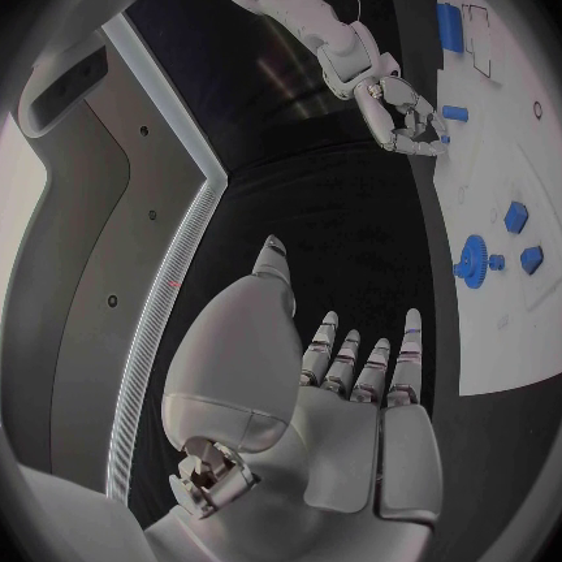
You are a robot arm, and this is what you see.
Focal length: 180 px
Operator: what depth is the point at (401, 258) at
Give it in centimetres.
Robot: 62.0 cm.
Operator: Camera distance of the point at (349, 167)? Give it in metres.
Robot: 1.014 m.
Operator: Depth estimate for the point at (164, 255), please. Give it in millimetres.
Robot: 1180 mm.
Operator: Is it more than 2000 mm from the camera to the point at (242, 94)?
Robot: No.
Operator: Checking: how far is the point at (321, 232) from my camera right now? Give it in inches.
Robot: 34.6 in.
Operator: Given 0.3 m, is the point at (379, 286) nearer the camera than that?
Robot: No.
